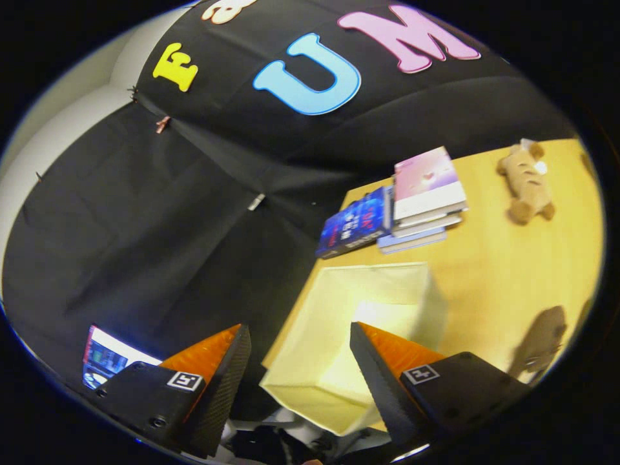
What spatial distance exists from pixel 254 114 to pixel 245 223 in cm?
57.9

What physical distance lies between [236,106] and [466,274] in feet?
3.23

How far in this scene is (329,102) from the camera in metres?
0.58

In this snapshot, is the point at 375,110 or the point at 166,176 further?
the point at 166,176

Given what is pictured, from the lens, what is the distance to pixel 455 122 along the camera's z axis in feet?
1.50

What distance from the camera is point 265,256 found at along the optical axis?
3.258 feet

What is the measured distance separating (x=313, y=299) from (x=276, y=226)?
0.76 metres

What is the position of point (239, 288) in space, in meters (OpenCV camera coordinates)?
(-0.312, 0.285, 0.882)

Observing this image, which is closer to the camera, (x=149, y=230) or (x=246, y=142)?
(x=149, y=230)

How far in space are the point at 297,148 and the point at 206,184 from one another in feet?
1.58

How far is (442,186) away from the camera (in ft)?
1.29

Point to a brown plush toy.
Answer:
(526,183)

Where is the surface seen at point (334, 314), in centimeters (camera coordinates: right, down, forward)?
(4.8, 18.0, 38.0)

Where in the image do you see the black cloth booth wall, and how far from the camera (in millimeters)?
[138, 226], 697 millimeters

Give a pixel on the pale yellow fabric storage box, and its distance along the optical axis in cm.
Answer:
(332, 349), 37.0 cm

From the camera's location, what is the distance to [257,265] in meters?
0.96

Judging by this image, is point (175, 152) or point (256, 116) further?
point (175, 152)

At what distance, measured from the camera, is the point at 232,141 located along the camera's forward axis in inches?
35.12

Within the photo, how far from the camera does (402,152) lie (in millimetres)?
670

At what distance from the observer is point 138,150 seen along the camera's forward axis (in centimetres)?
73.8
